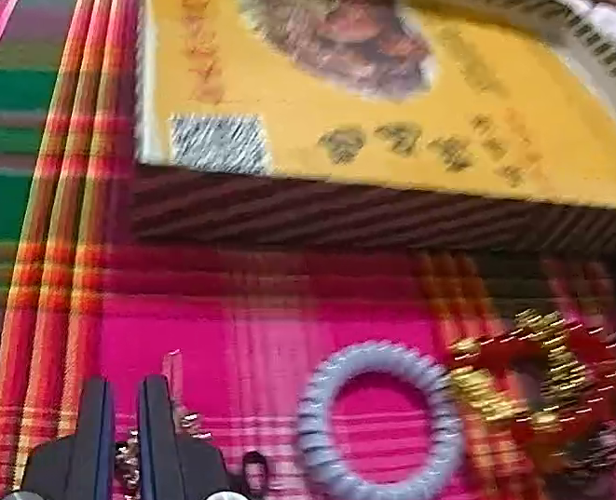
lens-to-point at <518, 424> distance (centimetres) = 15.8
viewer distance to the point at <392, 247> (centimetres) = 21.4
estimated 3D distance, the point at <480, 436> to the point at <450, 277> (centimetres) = 6.4
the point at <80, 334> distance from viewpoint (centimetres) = 16.0
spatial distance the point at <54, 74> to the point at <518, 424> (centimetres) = 24.0
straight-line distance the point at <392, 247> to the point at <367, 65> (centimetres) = 12.5
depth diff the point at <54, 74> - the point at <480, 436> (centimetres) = 6.7
